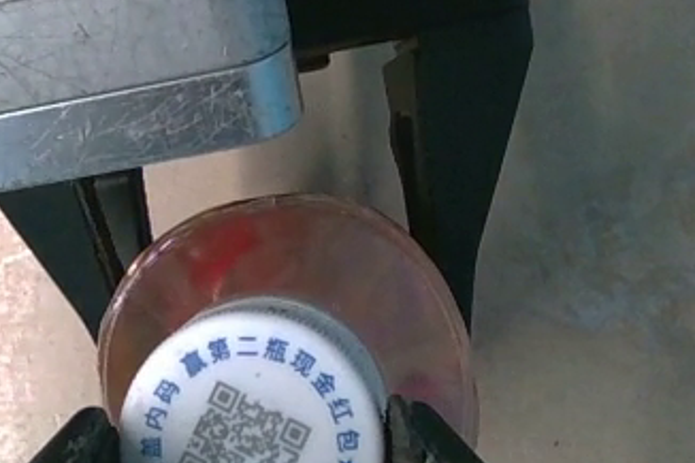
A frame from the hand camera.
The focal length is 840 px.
**To line the white cap at column 256, row 449 up horizontally with the bottle at column 410, row 295 in the image, which way should it not slide, left or right?**
Left

**For an observer way out past the white cap at column 256, row 449 and the bottle at column 410, row 295, facing the camera, which would be the foreground object, the bottle at column 410, row 295 or the white cap at column 256, row 449?**
The bottle

**If the white cap at column 256, row 449 were exchanged with the bottle at column 410, row 295, would the white cap at column 256, row 449 have to travel leftward in the camera's view?**
No

